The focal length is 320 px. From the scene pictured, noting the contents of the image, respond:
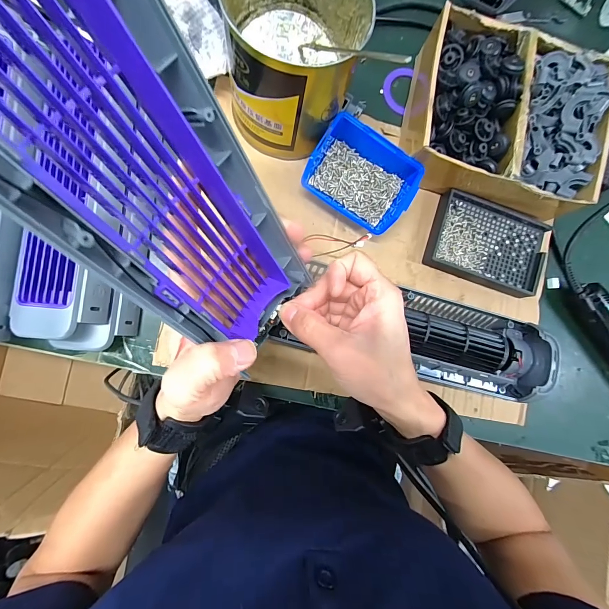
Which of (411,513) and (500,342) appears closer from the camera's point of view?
(411,513)

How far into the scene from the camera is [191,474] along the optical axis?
0.378 meters

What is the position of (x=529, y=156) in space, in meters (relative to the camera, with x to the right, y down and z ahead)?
(0.241, -0.158, 0.339)

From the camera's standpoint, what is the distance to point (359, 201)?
0.360 m

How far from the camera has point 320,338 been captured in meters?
0.210

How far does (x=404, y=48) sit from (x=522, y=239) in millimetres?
276

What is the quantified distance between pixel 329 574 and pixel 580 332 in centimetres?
42.0

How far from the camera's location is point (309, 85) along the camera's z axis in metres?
0.286

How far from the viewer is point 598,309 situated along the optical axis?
380 millimetres

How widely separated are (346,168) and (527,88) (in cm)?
19.8

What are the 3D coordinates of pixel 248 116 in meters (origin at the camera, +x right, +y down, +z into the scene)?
(-0.056, -0.185, 0.313)

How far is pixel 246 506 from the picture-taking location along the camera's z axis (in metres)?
0.233

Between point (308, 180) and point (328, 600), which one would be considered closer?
point (328, 600)

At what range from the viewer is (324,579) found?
18.2 centimetres

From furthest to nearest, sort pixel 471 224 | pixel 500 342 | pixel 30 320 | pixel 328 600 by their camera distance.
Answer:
pixel 471 224, pixel 500 342, pixel 30 320, pixel 328 600

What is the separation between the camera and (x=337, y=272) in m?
0.226

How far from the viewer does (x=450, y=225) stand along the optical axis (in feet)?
1.215

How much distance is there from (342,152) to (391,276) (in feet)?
0.498

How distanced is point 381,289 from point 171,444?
18.4cm

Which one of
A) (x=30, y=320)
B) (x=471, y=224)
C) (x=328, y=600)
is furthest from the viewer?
(x=471, y=224)

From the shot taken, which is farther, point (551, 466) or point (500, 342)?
point (551, 466)

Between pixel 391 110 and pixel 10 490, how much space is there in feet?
2.776

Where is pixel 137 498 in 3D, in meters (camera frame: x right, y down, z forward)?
(-0.130, 0.151, 0.247)
